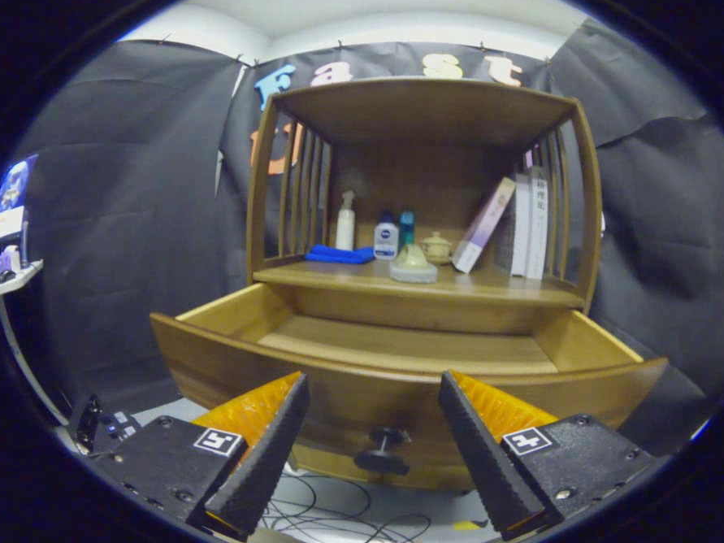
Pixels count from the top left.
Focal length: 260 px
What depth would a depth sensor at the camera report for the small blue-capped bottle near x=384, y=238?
656mm

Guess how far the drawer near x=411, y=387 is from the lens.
143mm

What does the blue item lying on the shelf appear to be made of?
It appears to be made of fabric.

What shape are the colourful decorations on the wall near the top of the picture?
They are shaped like letters of the alphabet.

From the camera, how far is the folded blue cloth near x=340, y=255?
584mm

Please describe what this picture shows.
A two-fingered gripper is positioned in front of a wooden cabinet with an open, empty drawer, above which a shelf holds bottles, a folded blue cloth, books and other small items, with dark sheeting covering the surrounding walls.

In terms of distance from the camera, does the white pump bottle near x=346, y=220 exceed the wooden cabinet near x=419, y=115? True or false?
true

